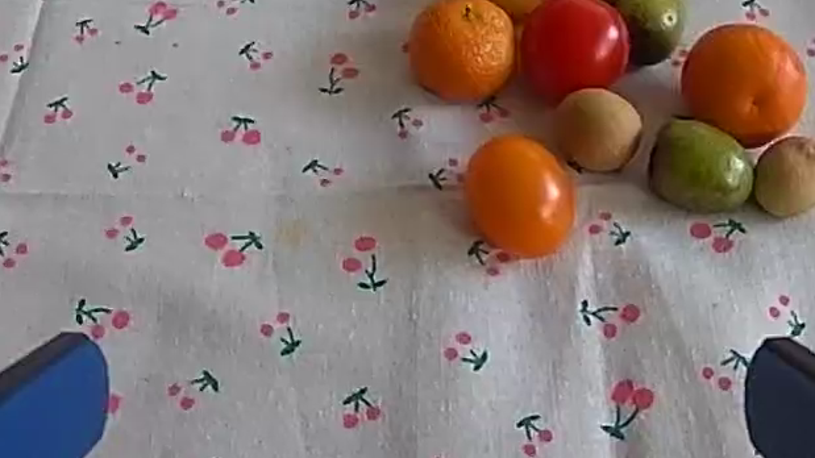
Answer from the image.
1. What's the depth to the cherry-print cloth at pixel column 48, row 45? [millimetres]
359 mm
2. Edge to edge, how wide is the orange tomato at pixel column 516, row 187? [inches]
1.4 in
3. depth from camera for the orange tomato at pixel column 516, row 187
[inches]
11.5 in
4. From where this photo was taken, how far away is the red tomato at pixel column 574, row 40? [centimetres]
32.8 cm
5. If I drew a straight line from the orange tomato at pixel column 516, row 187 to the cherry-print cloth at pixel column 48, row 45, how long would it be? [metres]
0.192 m
